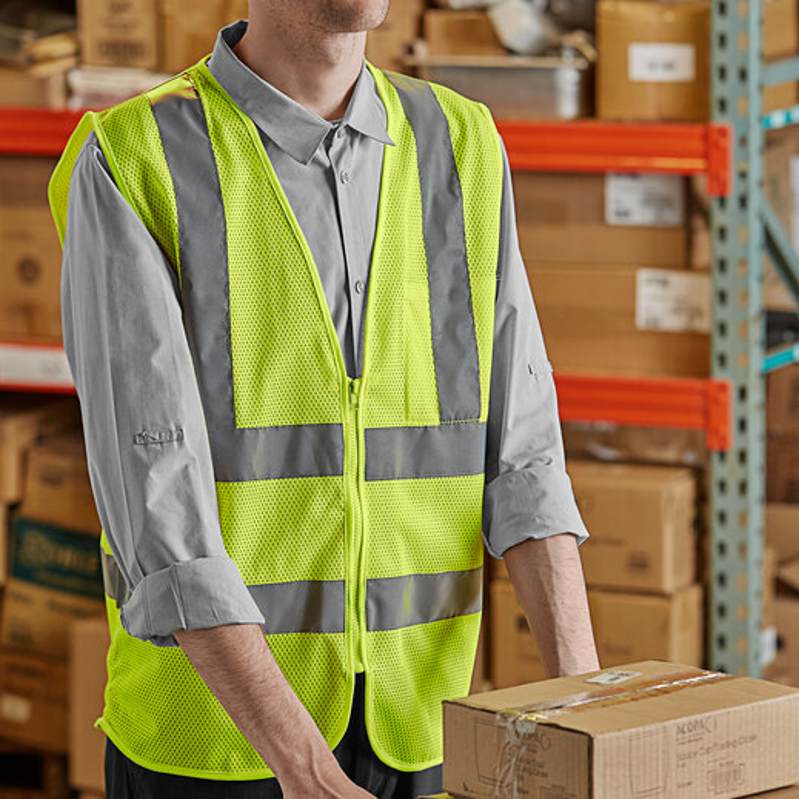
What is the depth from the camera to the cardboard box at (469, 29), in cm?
583.7
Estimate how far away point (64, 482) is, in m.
6.756
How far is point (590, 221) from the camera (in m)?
5.772
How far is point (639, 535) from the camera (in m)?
5.806
